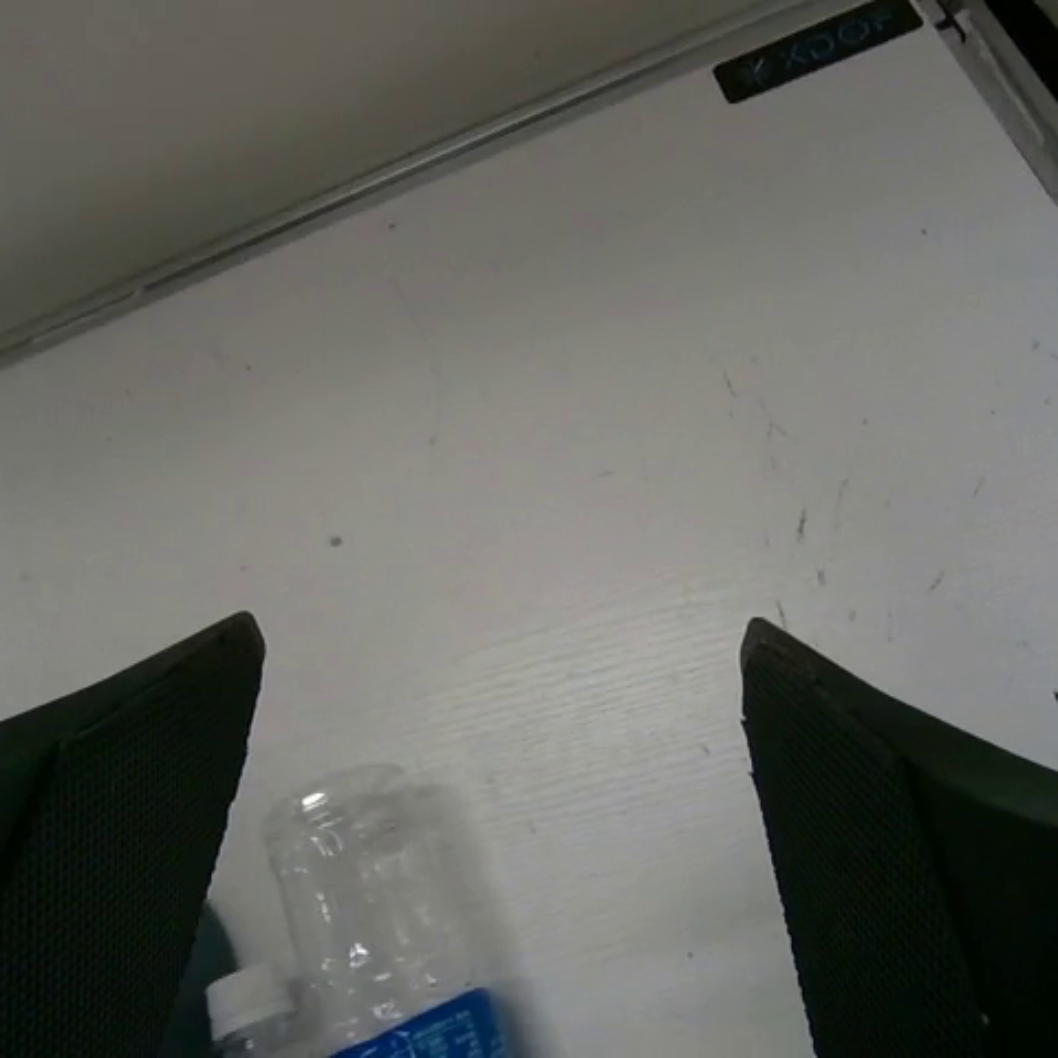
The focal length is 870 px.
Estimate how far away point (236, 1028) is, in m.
0.335
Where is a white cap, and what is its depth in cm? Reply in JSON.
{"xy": [243, 997], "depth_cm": 34.0}
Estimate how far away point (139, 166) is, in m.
0.521
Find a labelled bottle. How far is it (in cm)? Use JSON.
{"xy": [386, 959], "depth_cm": 36.9}
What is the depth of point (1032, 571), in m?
0.353
